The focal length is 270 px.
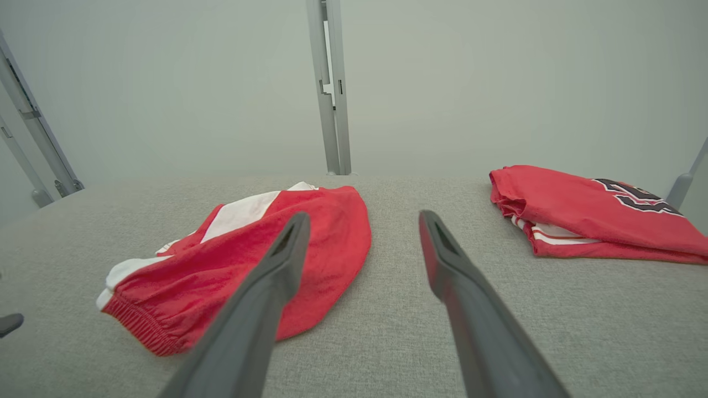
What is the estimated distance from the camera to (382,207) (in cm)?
38.0

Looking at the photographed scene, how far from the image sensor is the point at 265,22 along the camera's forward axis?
67.9cm

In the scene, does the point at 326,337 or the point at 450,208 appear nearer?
the point at 326,337

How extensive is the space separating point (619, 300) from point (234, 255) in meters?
0.34

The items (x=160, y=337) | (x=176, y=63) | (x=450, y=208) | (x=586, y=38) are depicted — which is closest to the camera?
(x=160, y=337)

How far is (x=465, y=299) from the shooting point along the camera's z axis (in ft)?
0.23

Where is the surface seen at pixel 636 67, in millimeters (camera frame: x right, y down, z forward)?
(658, -306, 602)

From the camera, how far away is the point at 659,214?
299 millimetres

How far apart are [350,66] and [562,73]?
0.51 metres

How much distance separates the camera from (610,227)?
28.1 cm

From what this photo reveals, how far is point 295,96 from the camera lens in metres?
0.76

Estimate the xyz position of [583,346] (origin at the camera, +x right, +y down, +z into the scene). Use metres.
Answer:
(0.172, 0.112, 0.198)

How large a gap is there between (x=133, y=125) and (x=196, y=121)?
24.2 cm

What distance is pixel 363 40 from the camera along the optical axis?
0.66 m

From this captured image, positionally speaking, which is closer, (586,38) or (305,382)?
(305,382)

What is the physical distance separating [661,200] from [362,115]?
60.1 centimetres

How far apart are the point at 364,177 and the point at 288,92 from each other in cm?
42.3

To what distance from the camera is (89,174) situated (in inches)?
39.41

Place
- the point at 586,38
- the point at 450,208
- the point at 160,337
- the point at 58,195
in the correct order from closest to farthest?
1. the point at 160,337
2. the point at 450,208
3. the point at 586,38
4. the point at 58,195

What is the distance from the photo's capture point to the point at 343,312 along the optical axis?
0.773 ft

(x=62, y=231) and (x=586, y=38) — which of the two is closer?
(x=62, y=231)

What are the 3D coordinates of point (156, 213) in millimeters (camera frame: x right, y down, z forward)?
(-301, 24, 405)

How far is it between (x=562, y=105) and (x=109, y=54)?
1268 mm
